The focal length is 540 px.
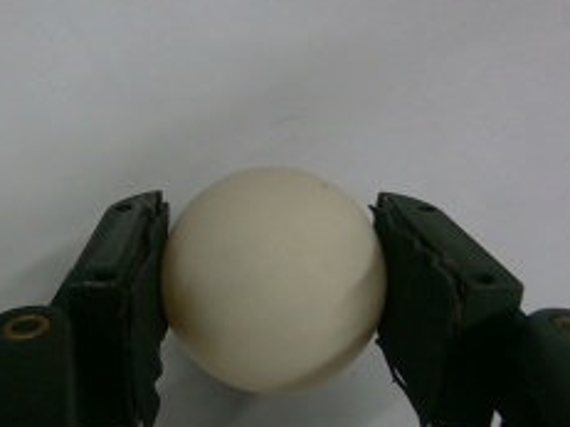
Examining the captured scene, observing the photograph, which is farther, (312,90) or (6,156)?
(312,90)

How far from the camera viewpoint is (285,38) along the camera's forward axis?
0.529 feet

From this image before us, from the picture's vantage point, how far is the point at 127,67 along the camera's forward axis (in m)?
0.150

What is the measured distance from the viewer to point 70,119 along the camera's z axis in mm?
142

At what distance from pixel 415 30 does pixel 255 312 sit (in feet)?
0.406

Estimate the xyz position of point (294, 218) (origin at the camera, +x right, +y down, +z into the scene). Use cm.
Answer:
(0.1, 0.1, 7.6)

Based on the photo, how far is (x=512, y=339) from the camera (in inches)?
2.80

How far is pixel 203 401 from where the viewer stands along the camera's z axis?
0.119m

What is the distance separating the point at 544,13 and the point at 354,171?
8.5 cm

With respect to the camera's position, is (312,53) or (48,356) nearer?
(48,356)

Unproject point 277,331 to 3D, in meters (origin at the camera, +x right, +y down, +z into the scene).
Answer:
(-0.001, 0.017, 0.075)

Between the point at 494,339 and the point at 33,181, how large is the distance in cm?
11.4

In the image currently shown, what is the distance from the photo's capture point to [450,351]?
0.070 metres

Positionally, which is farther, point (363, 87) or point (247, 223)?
point (363, 87)

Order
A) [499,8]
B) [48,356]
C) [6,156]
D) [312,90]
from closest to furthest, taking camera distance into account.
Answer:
1. [48,356]
2. [6,156]
3. [312,90]
4. [499,8]

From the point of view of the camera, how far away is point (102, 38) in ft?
0.504

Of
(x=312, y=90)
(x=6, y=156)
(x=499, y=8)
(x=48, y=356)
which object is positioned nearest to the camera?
(x=48, y=356)

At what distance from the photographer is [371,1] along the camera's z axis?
0.171m

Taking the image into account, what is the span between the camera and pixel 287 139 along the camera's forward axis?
0.148 metres

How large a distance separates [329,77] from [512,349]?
0.104m

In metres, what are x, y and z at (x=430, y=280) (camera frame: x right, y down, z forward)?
(0.019, 0.009, 0.075)

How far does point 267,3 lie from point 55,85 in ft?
0.225
